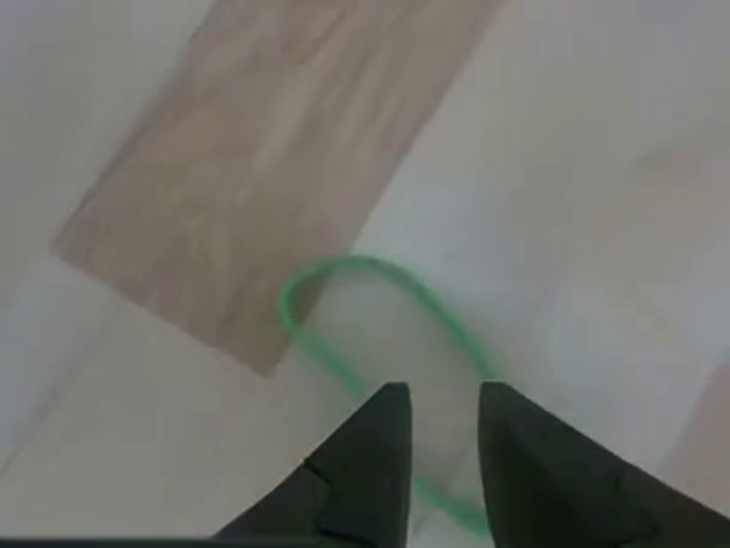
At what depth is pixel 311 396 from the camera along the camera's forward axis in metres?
0.129

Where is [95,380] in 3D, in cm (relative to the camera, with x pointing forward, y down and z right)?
(12.2, 2.0, -5.0)

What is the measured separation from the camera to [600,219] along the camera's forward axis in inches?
5.57

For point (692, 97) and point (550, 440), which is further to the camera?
point (692, 97)

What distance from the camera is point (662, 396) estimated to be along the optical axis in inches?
5.71

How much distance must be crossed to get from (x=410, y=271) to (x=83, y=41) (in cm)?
7.5

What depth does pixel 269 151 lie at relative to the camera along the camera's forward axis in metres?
0.127

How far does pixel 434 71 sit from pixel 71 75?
69mm

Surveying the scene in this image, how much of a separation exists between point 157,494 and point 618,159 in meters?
0.118

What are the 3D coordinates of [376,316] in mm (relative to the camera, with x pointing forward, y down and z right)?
(132, 9, 2)

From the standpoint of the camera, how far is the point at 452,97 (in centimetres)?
13.5

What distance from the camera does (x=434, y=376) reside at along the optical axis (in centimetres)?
13.4

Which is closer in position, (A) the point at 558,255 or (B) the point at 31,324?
(B) the point at 31,324

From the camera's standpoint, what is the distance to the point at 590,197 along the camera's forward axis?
141 millimetres

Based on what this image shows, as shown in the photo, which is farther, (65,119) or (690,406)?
(690,406)

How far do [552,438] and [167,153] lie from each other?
86mm

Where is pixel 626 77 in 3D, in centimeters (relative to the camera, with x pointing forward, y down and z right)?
(14.2, -4.3, 5.8)

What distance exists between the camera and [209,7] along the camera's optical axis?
12.5 cm

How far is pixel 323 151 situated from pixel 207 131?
0.073 feet

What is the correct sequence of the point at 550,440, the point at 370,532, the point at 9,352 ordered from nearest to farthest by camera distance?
the point at 370,532 < the point at 550,440 < the point at 9,352

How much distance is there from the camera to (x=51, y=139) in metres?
0.120

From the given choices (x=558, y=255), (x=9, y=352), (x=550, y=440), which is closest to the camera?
(x=550, y=440)

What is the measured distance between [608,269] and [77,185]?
109 millimetres
